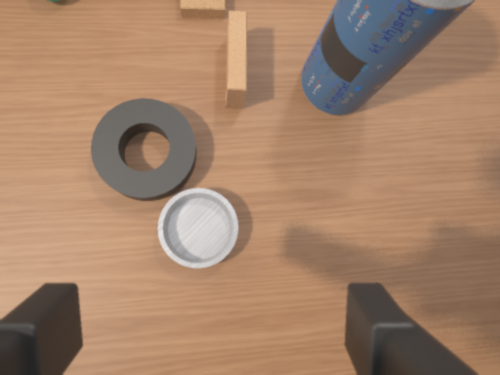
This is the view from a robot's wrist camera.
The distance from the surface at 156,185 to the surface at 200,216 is 4 cm.
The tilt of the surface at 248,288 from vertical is 90°.
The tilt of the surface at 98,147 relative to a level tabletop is 0°.
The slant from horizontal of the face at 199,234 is 0°.
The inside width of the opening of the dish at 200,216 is 4 cm.
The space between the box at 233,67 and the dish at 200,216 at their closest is 6 cm.
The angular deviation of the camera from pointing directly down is 11°.
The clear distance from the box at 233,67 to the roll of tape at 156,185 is 3 cm.
